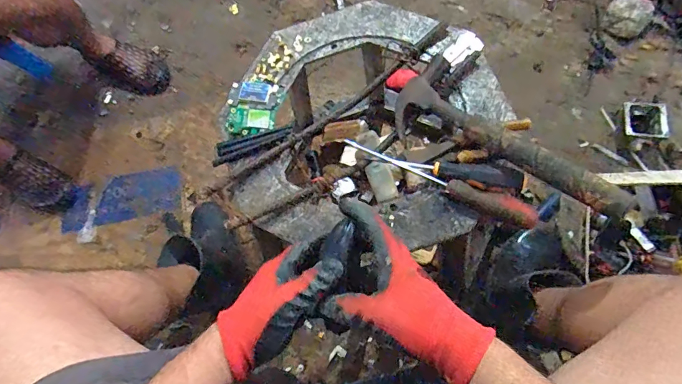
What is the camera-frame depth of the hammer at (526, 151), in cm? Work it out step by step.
Opposite edges: (387, 84), (623, 216)
Actual size parallel to the image plane ≈ 32.4 cm
Apparent size = √((623 - 387)² + (216 - 84)²) = 270 px
Focal length ≈ 420 px
Depth = focal length × actual size / apparent size = 420 × 32.4 / 270 = 50.4 cm
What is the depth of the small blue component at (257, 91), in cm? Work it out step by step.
Opposite edges: (239, 90), (269, 93)
Actual size parallel to the image plane ≈ 4.4 cm
Apparent size = √((269 - 239)² + (93 - 90)²) = 30 px
Depth = focal length × actual size / apparent size = 420 × 4.4 / 30 = 61.6 cm
